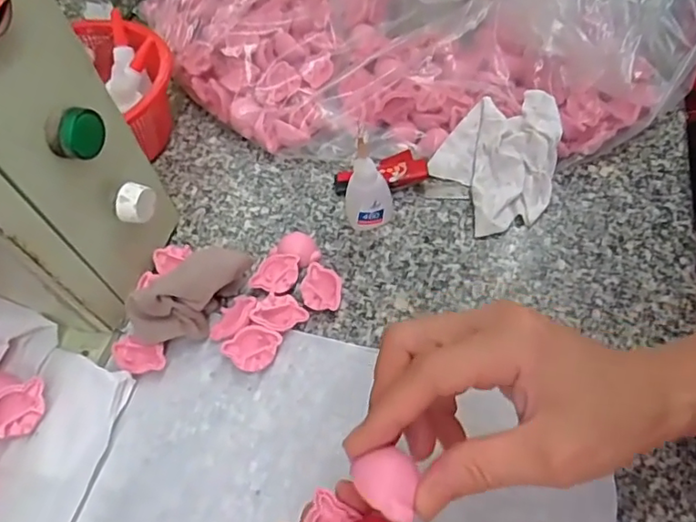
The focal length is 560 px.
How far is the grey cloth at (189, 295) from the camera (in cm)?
38.0
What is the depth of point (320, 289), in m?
0.391
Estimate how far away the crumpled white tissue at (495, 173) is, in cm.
44.4
